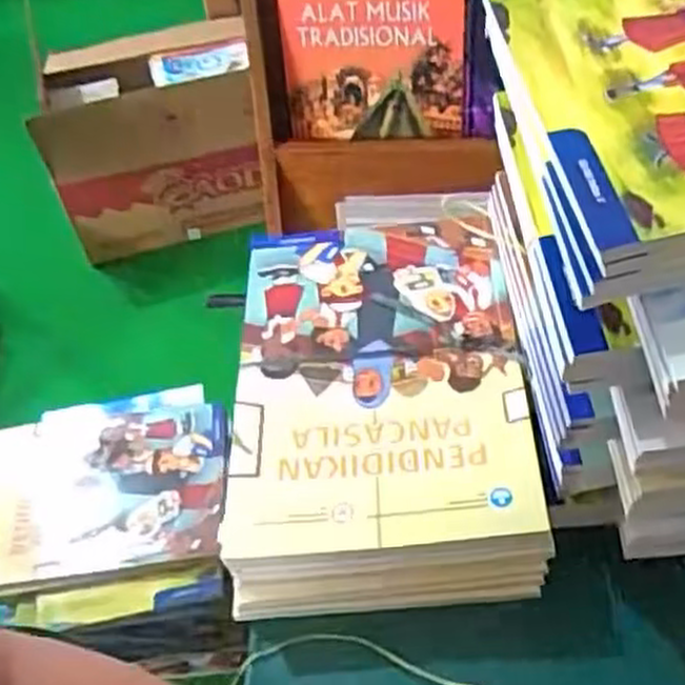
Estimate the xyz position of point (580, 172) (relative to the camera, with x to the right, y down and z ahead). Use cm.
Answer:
(11.2, -8.1, 38.2)

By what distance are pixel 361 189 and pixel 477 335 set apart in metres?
0.467

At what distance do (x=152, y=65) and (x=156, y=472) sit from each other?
98.4 centimetres

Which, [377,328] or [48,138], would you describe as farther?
[48,138]

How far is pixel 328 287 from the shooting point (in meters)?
0.683

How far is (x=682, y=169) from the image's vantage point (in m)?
0.367

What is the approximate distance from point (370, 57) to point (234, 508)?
0.591 metres

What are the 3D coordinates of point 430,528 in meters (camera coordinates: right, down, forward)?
(0.058, 0.120, 0.549)

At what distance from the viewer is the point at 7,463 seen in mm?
1084

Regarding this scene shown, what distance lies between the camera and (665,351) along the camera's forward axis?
1.201 ft

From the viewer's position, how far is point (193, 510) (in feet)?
3.419

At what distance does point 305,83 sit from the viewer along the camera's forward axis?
977mm

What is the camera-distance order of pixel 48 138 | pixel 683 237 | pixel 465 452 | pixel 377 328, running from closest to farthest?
pixel 683 237 → pixel 465 452 → pixel 377 328 → pixel 48 138

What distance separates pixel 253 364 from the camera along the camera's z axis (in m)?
0.640

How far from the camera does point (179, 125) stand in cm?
159.5

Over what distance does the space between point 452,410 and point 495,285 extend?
0.131 m

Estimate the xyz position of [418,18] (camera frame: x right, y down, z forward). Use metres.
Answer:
(0.085, -0.365, 0.916)

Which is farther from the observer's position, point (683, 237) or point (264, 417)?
point (264, 417)

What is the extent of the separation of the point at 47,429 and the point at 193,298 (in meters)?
0.654

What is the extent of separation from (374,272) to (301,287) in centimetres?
6.0

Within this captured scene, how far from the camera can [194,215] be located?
68.42 inches

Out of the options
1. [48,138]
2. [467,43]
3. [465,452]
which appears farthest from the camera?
[48,138]

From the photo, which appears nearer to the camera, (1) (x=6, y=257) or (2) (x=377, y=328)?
(2) (x=377, y=328)
